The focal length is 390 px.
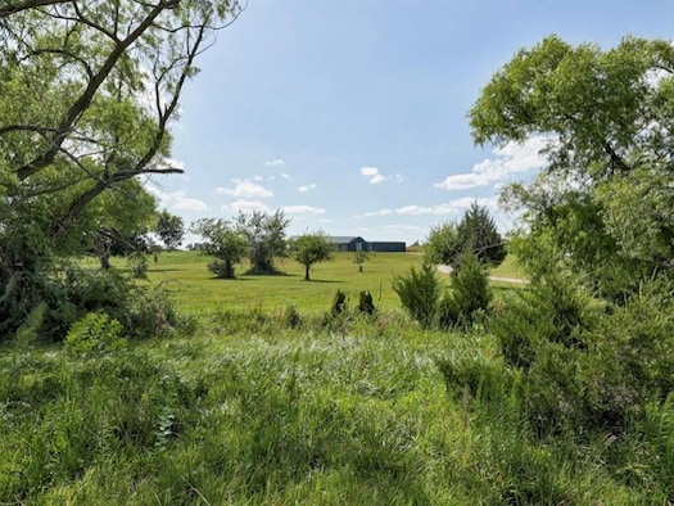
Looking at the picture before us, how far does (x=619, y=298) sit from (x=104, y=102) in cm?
1080

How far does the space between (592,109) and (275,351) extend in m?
9.20

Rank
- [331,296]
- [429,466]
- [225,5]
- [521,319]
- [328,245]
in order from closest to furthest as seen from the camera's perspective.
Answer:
[429,466] → [521,319] → [225,5] → [331,296] → [328,245]

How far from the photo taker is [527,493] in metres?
2.14

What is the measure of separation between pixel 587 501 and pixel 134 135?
10.1m

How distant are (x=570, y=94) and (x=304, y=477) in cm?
999

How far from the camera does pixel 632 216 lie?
6.89m

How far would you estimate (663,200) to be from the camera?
6.73 meters

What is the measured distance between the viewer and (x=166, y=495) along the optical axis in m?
2.01

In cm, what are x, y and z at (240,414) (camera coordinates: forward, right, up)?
(289, -72, -120)

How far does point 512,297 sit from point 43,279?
24.6 ft

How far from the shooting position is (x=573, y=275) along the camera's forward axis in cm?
364

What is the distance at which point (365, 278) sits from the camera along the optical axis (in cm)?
3080

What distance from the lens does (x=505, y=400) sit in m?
2.81

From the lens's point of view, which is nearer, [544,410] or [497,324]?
[544,410]

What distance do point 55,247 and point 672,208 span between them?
12.2 metres

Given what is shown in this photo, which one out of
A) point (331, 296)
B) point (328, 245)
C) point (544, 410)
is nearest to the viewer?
point (544, 410)

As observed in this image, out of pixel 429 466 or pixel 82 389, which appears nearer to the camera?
pixel 429 466

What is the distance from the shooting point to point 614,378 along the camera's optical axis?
2.61 metres

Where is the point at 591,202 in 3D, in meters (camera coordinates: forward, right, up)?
(9.23, 6.19, 1.23)

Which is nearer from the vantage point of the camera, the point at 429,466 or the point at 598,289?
the point at 429,466

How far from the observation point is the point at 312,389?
139 inches

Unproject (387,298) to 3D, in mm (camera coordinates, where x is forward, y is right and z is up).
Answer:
(15507, 2026, -1847)
